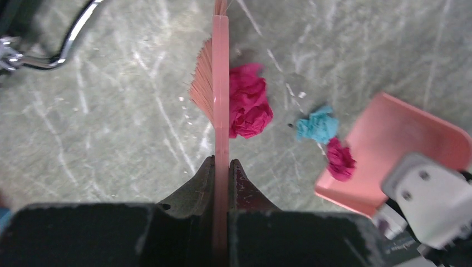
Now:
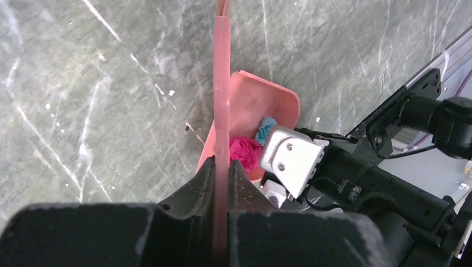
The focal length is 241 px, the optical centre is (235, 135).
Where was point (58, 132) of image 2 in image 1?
[185, 124]
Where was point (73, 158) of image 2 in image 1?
[194, 150]
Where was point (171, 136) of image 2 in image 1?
[291, 140]
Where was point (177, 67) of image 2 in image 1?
[315, 66]
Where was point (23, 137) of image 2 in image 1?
[158, 125]
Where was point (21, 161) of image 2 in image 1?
[153, 146]
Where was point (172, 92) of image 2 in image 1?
[303, 94]
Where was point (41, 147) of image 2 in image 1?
[170, 136]
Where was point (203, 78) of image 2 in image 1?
[341, 81]
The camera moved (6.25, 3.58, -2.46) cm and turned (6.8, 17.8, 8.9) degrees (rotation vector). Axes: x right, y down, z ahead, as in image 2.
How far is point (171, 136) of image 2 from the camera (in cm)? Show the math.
Match in image 1: (291, 140)
Lens distortion: small
Without the rotation = (291, 140) rotated by (-6.8, -17.8, -8.9) degrees = (218, 166)
Parallax in x = 218 - 171 = 47 px
Pixels from centre = 218 - 235 = -17 px
Depth = (focal length × move right - pixels from centre × move ahead) / parallax = (241 × 6.25 - (-17) × (-2.46)) / 47 = (1506.25 - 41.82) / 47 = 1464.43 / 47 = 31.2 cm
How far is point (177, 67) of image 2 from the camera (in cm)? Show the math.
Match in image 1: (315, 66)
Lens distortion: small
Without the rotation = (315, 66) rotated by (-6.8, -17.8, -8.9) degrees = (228, 93)
Parallax in x = 228 - 177 = 51 px
Pixels from centre = 228 - 235 = -7 px
Depth = (focal length × move right - pixels from centre × move ahead) / parallax = (241 × 6.25 - (-7) × (-2.46)) / 51 = (1506.25 - 17.22) / 51 = 1489.03 / 51 = 29.2 cm
